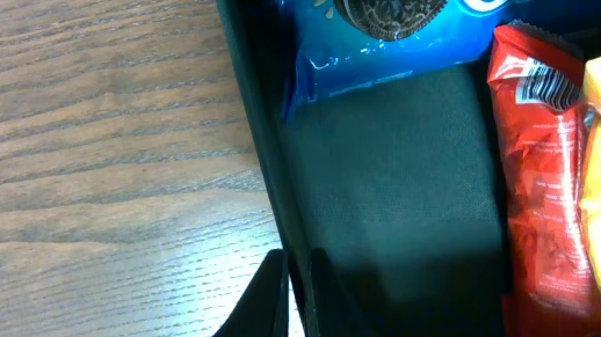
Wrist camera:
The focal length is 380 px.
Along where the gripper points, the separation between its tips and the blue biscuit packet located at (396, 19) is 5.7 centimeters.
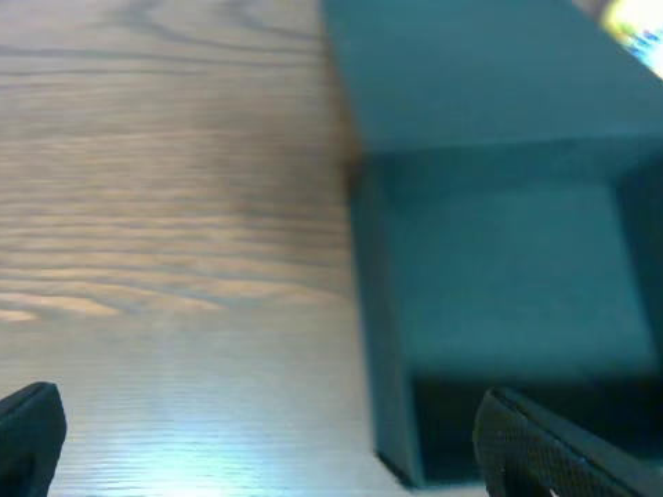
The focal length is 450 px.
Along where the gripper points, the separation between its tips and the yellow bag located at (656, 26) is 27.4 centimeters.
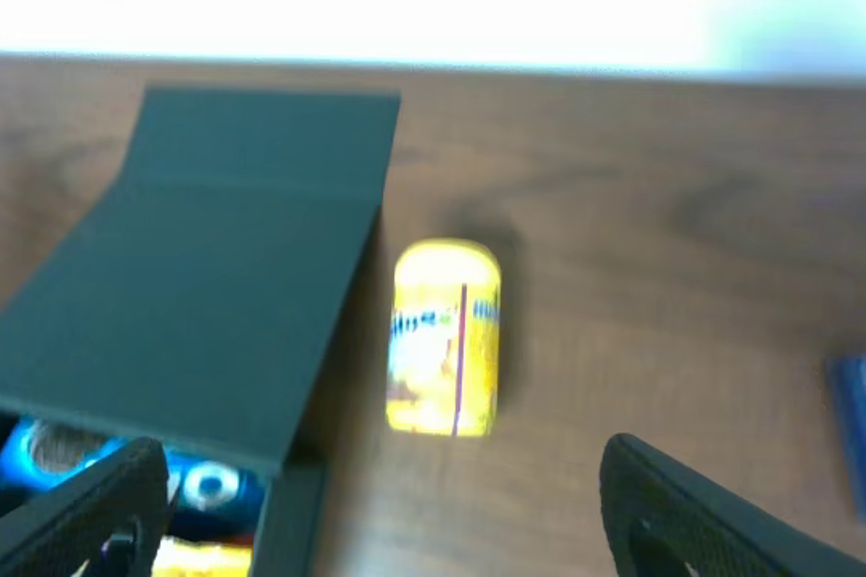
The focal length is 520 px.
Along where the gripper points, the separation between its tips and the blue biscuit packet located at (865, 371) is 13.7 centimeters.
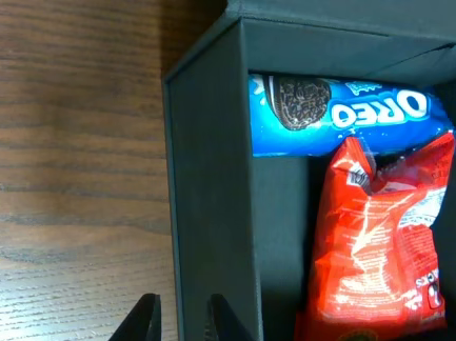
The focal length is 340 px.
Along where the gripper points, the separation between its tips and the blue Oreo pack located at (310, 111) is 10.6 centimeters.
